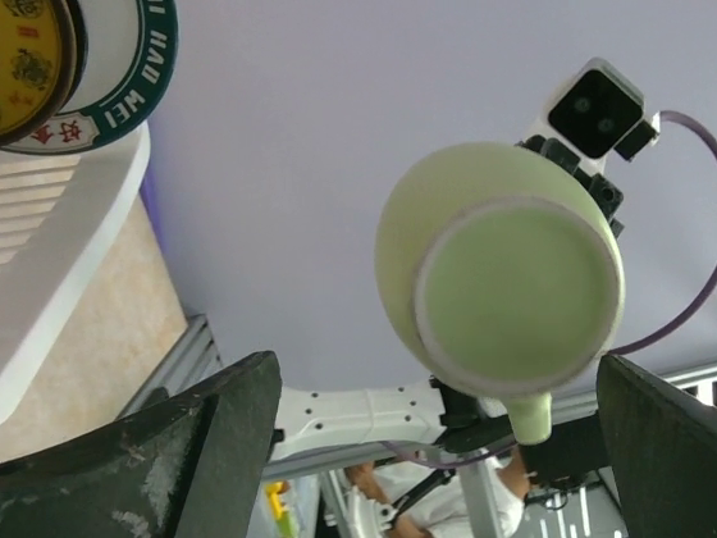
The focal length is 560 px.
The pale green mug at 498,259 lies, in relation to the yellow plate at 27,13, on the right side of it in the image.
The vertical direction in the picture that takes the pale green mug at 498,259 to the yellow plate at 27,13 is up.
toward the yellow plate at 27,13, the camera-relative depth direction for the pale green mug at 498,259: farther
